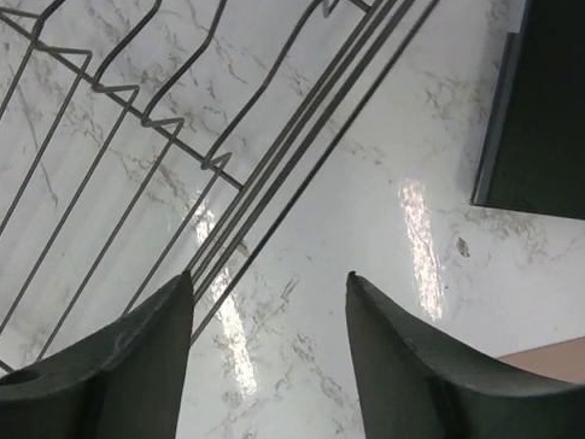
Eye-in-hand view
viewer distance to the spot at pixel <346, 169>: 26.8cm
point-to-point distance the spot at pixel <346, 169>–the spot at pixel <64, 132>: 17.1cm
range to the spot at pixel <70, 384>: 6.6cm
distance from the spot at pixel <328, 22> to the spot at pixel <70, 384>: 23.1cm
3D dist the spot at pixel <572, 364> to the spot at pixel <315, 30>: 24.1cm
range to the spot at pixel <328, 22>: 25.1cm
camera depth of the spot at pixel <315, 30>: 25.3cm
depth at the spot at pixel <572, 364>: 27.9cm
